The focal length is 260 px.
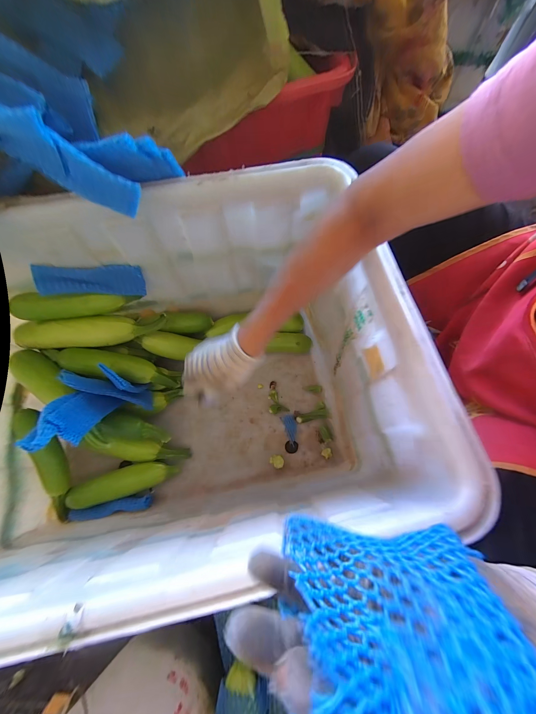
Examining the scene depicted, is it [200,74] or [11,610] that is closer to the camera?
[11,610]

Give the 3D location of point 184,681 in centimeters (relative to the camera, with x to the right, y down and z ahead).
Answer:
(-11.9, 46.2, 36.7)

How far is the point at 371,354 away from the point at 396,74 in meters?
0.581

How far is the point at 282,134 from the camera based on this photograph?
50.9 centimetres

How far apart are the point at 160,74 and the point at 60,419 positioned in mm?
583

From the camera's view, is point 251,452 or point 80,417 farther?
point 251,452

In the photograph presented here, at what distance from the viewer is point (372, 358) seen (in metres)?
0.355

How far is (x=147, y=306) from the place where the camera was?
0.593 meters

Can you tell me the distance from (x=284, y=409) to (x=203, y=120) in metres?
0.554

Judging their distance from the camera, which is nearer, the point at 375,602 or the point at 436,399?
the point at 375,602

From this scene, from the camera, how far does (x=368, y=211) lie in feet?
0.821

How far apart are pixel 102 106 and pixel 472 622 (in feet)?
2.128

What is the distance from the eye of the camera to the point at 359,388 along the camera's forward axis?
421 millimetres

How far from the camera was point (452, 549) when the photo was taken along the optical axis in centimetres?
15.0

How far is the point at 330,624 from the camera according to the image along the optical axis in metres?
0.118

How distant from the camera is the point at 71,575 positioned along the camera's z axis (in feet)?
0.866

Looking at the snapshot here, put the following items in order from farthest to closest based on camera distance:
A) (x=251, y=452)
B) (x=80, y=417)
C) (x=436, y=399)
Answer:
(x=251, y=452), (x=80, y=417), (x=436, y=399)

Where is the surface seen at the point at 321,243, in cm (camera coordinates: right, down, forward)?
(5.7, -12.2, 27.7)

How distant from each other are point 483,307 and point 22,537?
837 millimetres

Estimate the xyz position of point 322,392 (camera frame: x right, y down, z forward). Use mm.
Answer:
(130, 84, 611)

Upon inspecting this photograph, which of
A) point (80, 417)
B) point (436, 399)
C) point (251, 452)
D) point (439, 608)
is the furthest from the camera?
point (251, 452)

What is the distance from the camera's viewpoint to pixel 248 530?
0.913ft

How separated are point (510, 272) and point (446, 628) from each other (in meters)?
0.414
